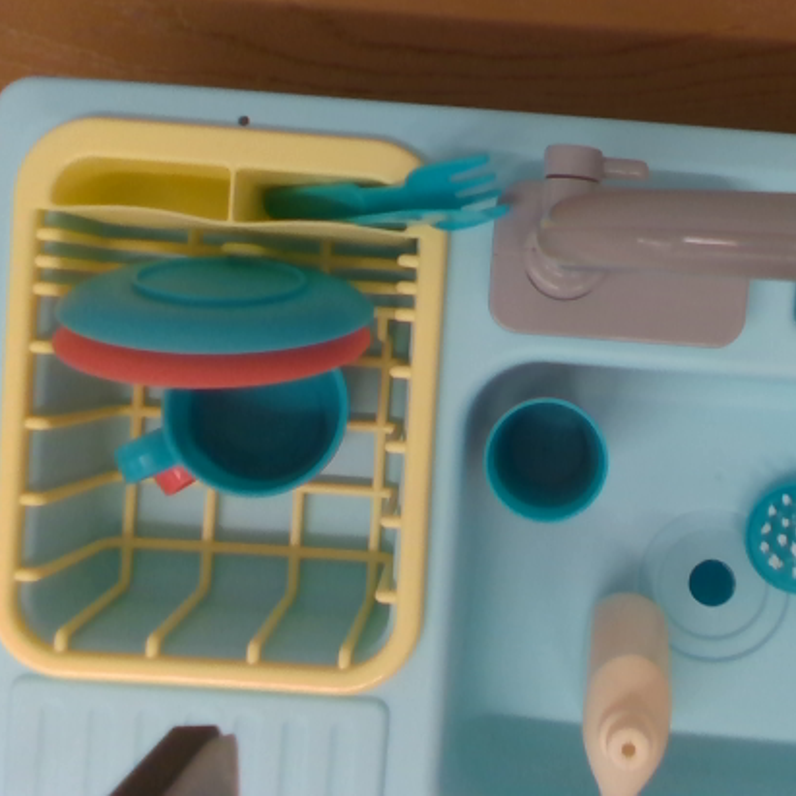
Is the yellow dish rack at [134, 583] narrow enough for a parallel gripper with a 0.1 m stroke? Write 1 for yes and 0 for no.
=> 0
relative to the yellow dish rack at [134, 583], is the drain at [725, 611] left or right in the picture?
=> right
